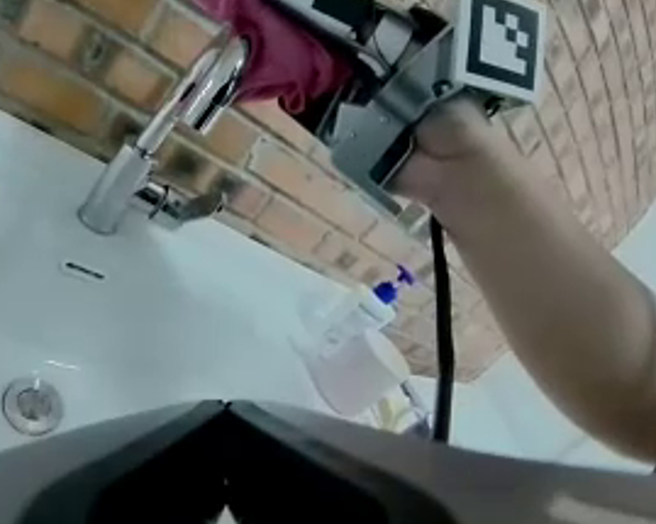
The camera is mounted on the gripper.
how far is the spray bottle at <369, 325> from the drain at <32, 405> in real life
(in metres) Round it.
0.42
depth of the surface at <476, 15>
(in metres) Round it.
0.19
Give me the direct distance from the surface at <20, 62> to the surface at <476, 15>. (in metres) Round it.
0.40
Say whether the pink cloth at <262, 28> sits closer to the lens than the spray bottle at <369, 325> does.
yes
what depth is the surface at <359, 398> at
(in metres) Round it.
0.47
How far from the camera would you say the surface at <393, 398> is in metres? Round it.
0.54
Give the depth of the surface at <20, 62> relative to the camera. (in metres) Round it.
0.25
